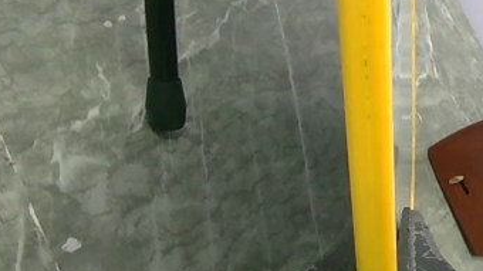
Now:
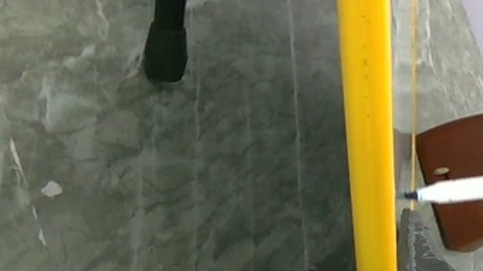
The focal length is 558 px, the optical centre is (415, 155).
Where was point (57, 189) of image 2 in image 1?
[76, 244]
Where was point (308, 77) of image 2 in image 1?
[311, 106]
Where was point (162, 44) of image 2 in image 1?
[161, 96]
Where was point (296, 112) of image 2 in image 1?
[302, 142]
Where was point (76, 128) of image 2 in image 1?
[88, 185]
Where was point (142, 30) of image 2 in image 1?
[142, 85]
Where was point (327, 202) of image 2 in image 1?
[343, 224]
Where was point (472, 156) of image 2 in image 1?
out of view
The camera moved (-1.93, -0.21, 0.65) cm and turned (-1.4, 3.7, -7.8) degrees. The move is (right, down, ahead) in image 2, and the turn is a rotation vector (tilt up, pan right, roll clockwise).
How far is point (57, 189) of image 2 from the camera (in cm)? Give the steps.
In image 1: (76, 244)
Lens distortion: too large to triangulate
Depth by eye ≈ 20.8 cm
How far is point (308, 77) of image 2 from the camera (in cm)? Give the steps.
In image 1: (311, 106)
Lens distortion: small
Corrected for the turn = (311, 106) rotated by (1.4, -3.7, 7.8) degrees = (282, 75)
Disparity in x = 282 - 308 = -26 px
Pixels from centre = 282 - 415 = -133 px
Depth = (focal length * move right - pixels from centre * move ahead) / disparity = (558 * (-1.93) - (-133) * 0.65) / (-26) = (-1076.94 - (-86.45)) / (-26) = -990.49 / (-26) = 38.1 cm
